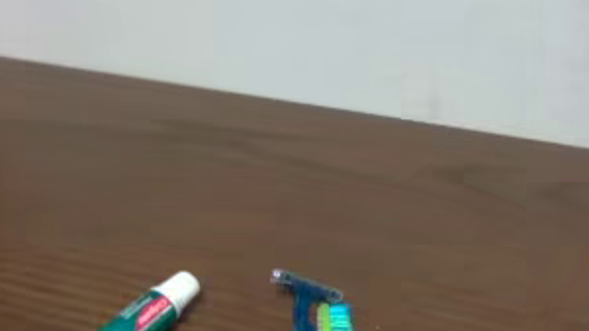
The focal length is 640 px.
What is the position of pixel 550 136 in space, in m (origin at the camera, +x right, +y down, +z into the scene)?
(0.243, -0.029, 0.580)

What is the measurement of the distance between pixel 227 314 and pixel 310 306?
4.8 cm

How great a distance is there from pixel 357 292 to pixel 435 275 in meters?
0.06

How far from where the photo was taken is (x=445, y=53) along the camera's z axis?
57.8cm

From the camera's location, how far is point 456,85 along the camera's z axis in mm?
588

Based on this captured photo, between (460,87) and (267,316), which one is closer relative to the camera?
(267,316)

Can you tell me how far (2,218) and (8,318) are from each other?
110 millimetres

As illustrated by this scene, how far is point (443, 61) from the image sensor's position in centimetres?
58.2

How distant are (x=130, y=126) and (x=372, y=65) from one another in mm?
223

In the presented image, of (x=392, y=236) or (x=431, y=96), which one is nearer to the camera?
(x=392, y=236)

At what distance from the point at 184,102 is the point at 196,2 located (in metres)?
0.09

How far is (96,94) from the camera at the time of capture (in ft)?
2.14

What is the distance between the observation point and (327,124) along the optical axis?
60.7cm

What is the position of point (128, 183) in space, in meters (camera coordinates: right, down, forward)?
(-0.121, 0.014, 0.503)

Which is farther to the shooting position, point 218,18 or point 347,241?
point 218,18

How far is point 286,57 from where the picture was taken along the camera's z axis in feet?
2.07

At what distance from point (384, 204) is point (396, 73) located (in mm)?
172

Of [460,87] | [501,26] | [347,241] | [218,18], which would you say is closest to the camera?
[347,241]

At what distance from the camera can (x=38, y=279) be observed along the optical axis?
1.313 feet

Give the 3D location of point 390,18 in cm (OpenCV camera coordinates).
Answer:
(8.7, -13.2, 57.9)

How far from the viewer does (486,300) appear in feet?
1.24

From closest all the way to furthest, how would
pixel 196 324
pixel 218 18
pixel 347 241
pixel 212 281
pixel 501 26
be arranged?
1. pixel 196 324
2. pixel 212 281
3. pixel 347 241
4. pixel 501 26
5. pixel 218 18

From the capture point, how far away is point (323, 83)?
630mm
